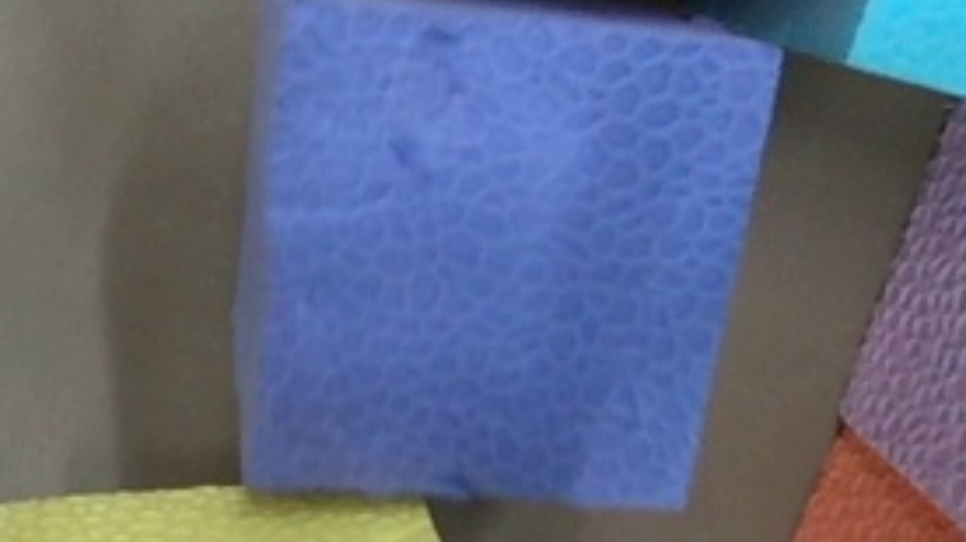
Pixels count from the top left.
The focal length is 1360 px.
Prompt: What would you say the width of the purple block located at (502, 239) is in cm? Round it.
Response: I'd put it at 6 cm.

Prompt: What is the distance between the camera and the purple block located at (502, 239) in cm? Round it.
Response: That's 16 cm.

